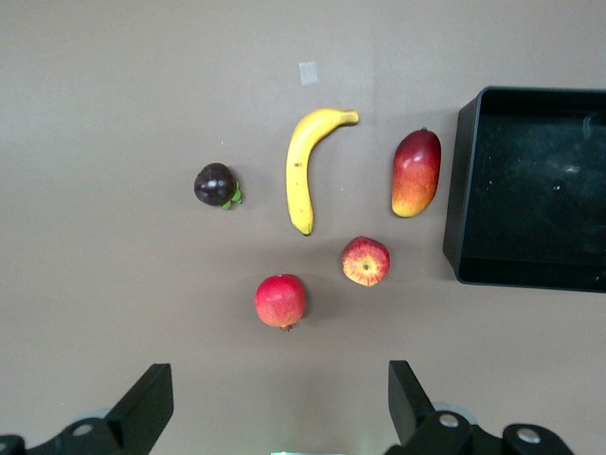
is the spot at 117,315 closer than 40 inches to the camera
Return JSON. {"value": true}
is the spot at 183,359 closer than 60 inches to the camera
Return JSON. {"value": true}
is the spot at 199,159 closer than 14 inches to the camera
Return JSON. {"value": false}
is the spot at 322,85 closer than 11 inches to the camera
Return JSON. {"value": false}
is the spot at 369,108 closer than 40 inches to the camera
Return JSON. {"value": true}
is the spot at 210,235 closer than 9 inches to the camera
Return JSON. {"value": false}
